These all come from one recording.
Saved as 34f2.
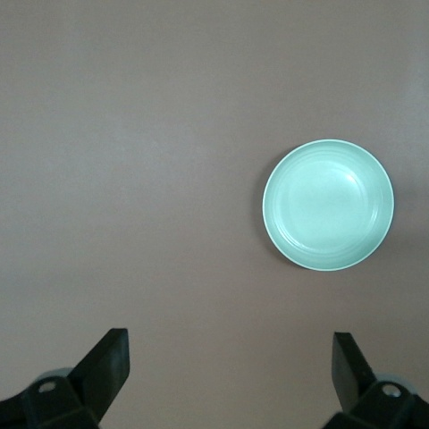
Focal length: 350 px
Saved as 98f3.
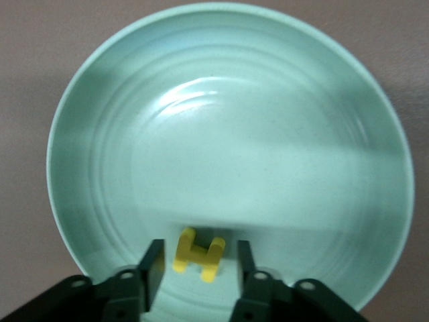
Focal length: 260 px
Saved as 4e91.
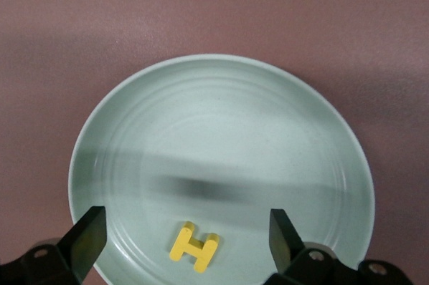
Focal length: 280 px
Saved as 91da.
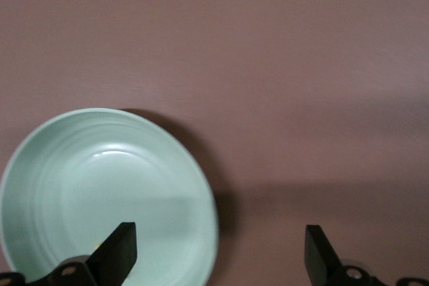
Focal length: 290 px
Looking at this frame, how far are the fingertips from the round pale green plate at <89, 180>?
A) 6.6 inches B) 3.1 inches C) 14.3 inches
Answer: A
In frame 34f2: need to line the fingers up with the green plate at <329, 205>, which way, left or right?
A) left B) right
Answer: B
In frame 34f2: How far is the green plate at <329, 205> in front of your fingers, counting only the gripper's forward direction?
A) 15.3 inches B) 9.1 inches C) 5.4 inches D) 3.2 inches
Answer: A
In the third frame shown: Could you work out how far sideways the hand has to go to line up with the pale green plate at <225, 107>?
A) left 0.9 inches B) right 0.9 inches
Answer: B
